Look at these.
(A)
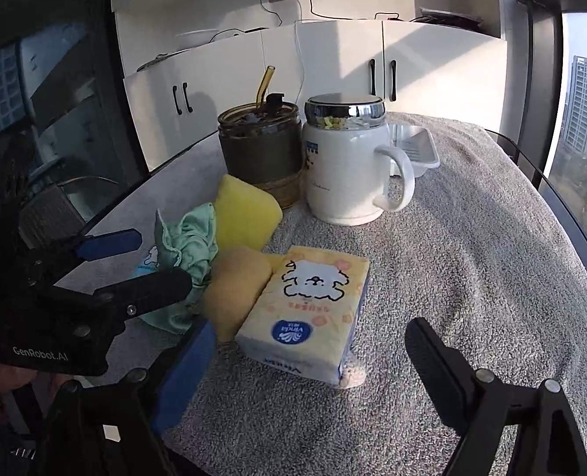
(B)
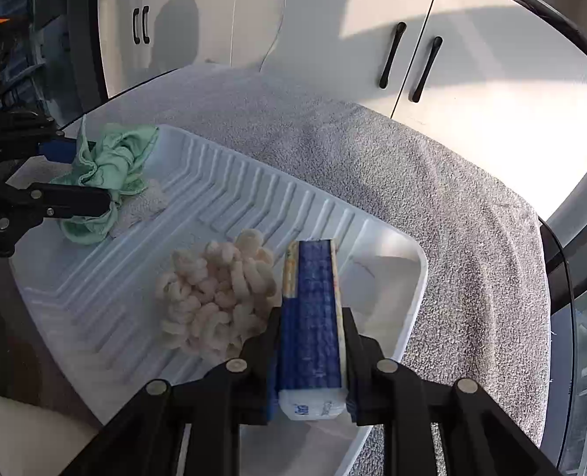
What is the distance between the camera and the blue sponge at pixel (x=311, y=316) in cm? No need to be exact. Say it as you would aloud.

Ten centimetres

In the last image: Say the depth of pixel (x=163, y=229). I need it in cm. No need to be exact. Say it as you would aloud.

Nineteen centimetres

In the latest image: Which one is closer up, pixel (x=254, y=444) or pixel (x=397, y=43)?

Pixel (x=254, y=444)

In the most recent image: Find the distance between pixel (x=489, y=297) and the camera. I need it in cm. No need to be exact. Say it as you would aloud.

Eighteen centimetres

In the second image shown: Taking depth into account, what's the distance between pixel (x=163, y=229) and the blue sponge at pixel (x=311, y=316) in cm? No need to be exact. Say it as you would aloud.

Fifteen centimetres

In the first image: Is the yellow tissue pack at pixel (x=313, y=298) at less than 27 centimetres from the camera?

Yep

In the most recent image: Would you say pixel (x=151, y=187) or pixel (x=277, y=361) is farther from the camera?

Pixel (x=151, y=187)

